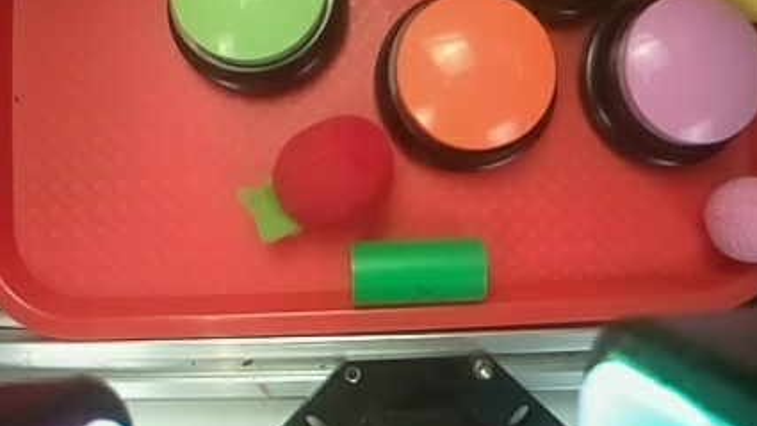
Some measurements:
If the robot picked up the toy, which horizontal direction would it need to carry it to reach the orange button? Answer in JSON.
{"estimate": "right"}
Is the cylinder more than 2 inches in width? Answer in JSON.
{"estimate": false}
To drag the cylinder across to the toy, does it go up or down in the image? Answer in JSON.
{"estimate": "up"}
